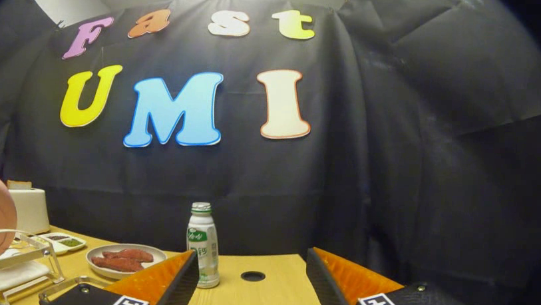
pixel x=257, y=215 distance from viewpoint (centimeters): 64
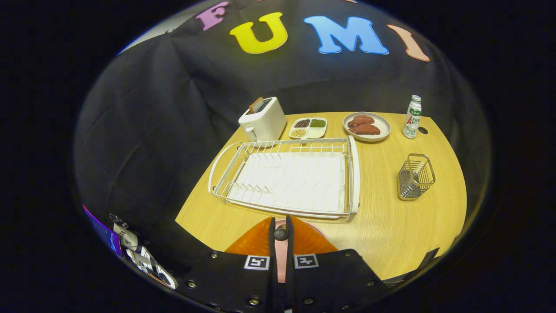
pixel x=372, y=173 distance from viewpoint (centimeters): 35
